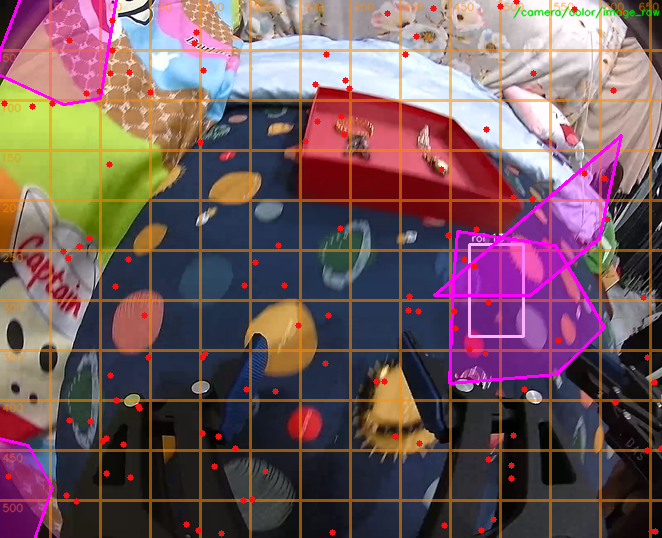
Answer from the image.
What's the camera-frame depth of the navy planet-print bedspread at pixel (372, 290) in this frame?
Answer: around 18.6 cm
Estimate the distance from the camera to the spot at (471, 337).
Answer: around 17.6 cm
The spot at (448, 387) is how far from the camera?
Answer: around 7.5 cm
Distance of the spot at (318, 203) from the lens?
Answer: around 23.0 cm
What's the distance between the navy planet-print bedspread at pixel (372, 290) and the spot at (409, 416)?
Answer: around 9.4 cm
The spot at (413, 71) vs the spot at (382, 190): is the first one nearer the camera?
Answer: no
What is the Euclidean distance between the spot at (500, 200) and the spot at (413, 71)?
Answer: around 78.2 cm
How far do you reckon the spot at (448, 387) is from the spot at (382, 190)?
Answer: around 17.9 cm
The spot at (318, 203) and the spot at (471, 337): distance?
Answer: around 17.7 cm
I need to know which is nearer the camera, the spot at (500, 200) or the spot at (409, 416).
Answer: the spot at (409, 416)
